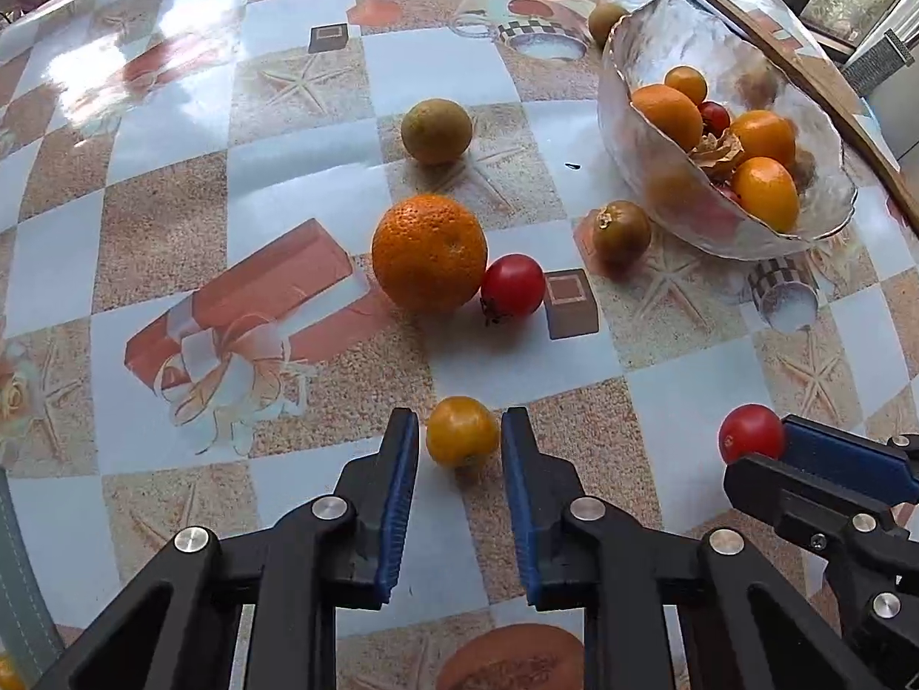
(1) Is the brownish-green tomato at (622, 231) neither right of the centre nor in the exact middle of the photo?
Solution: no
(2) Which side of the brownish-green tomato at (622, 231) is the inner side, facing the greenish round fruit at (437, 131), in the image, right or left?
Solution: left
